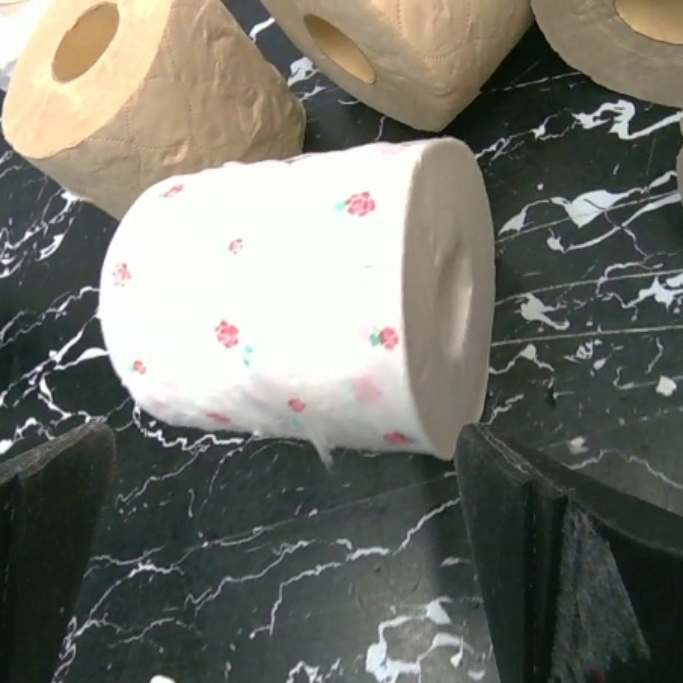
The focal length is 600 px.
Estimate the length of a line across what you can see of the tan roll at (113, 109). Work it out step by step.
Actual size: about 14.8 cm
Edge pixels: (3, 109), (302, 109)
Size in the image = 302 - 3 = 299 px
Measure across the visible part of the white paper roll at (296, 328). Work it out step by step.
Actual size: about 9.1 cm
Edge pixels: (296, 159), (296, 436)
Size in the image = 436 - 159 = 277 px
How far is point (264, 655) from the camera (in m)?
0.252
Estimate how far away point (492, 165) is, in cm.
26.7
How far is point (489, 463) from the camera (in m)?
0.124
